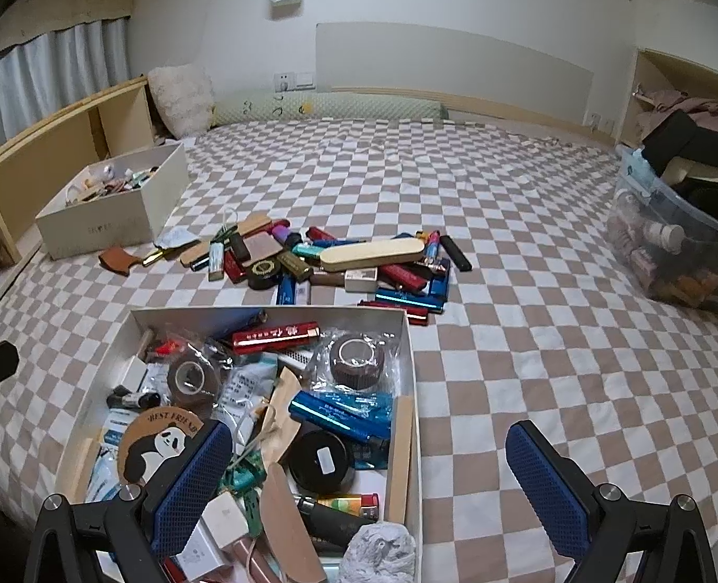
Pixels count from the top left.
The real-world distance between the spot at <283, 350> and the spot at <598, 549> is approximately 27.3 cm.
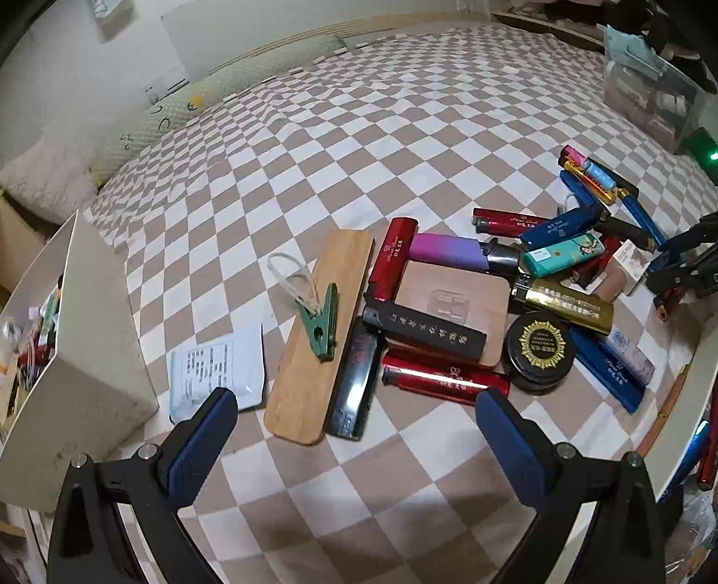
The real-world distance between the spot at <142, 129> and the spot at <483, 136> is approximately 87.1 cm.
